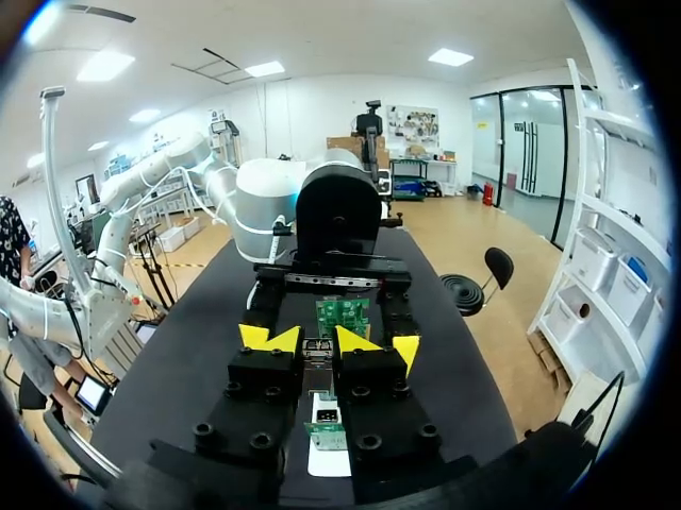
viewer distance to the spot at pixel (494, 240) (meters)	2.17
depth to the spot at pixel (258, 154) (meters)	3.86
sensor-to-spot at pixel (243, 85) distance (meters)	3.29
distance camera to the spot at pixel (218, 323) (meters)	0.43
